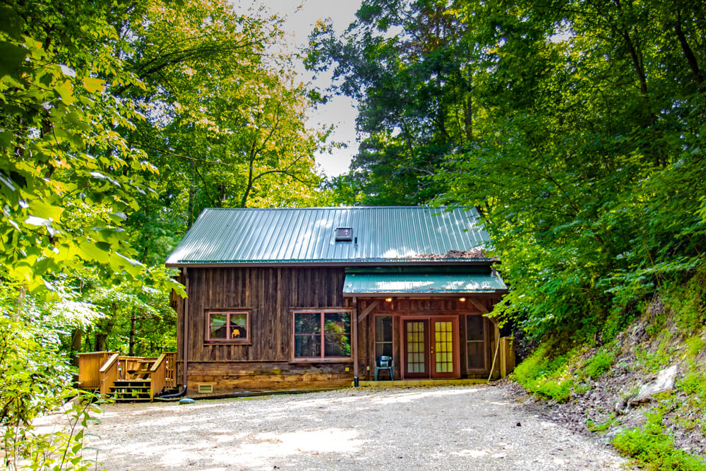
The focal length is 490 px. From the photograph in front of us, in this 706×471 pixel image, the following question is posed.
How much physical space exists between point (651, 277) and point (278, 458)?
220 inches

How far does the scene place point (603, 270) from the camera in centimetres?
791

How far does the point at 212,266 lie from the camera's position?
518 inches

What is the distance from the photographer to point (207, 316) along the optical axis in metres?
13.2

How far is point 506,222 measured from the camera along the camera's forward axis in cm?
926

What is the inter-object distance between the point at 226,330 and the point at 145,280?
11.2 meters

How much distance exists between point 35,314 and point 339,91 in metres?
18.6

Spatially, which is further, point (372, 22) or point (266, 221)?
point (372, 22)

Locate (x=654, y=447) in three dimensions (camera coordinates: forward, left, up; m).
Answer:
(4.52, -2.77, -1.95)

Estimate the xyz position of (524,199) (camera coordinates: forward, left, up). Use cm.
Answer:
(774, -270, 57)

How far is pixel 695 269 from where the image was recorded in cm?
623

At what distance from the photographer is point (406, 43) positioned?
2308 centimetres

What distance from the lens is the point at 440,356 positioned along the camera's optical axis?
1292 centimetres

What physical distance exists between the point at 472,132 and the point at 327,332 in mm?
13599

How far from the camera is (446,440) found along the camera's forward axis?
6.07m

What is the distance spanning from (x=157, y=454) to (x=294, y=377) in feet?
22.6

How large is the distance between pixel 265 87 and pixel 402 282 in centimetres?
1097

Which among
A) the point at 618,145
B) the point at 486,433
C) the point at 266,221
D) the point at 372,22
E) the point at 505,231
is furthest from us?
the point at 372,22

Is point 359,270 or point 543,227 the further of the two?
point 359,270

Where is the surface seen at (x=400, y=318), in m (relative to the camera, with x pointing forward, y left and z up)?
(12.95, -1.26, -2.19)

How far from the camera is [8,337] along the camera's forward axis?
16.3 feet

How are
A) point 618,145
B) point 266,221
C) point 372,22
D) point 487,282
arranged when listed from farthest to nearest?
point 372,22 → point 266,221 → point 487,282 → point 618,145

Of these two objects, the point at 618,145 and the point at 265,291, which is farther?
the point at 265,291
